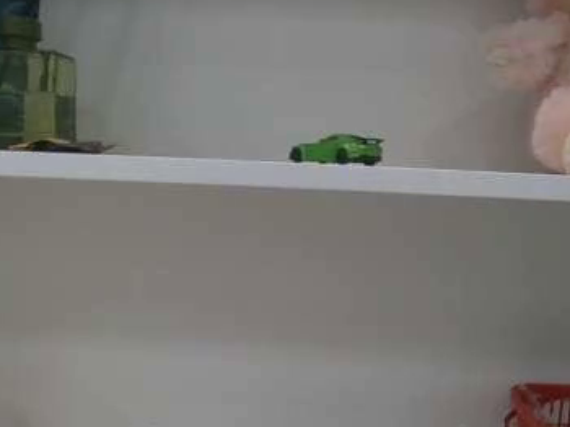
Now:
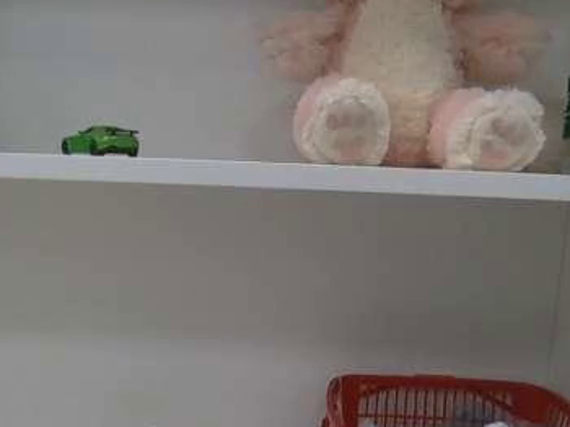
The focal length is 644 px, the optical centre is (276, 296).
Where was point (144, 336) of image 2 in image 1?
[314, 345]
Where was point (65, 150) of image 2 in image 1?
[296, 158]
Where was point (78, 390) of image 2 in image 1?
[244, 399]
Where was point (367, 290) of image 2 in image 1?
[543, 299]
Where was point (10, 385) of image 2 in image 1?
[174, 394]
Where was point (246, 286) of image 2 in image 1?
[422, 294]
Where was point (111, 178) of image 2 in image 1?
[381, 189]
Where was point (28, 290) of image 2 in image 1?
[198, 298]
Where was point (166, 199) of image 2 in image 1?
[345, 206]
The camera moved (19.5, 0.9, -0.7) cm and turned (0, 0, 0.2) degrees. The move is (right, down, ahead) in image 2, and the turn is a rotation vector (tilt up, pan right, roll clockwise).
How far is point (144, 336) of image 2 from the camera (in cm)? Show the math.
Match in image 1: (314, 345)
Lens distortion: small
Corrected for the turn = (314, 345) rotated by (0, 0, -0.2) degrees = (314, 345)
Disparity in x = 314 - 144 = 170 px
Pixels from centre = 314 - 276 = 38 px
Depth = (focal length · move right - pixels from centre · move ahead) / disparity = (644 · 19.5 - 38 · (-0.7)) / 170 = (12558 - (-26.6)) / 170 = 12584.6 / 170 = 74.0 cm
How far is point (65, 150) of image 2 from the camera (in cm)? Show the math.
Match in image 1: (296, 158)
Lens distortion: small
Corrected for the turn = (296, 158) rotated by (0, 0, -0.2) degrees = (296, 158)
Disparity in x = 296 - 65 = 231 px
Pixels from centre = 296 - 276 = 20 px
Depth = (focal length · move right - pixels from centre · move ahead) / disparity = (644 · 19.5 - 20 · (-0.7)) / 231 = (12558 - (-14)) / 231 = 12572 / 231 = 54.4 cm
